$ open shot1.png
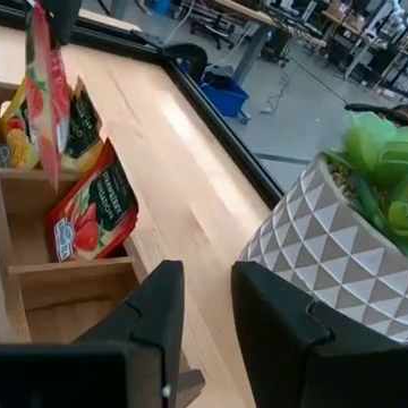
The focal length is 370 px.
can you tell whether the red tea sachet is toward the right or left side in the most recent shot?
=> left
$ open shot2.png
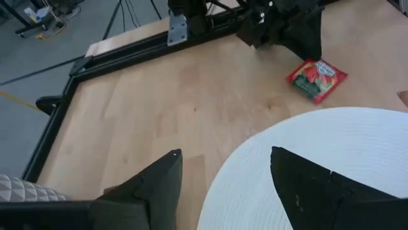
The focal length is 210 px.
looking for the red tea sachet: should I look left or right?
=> right
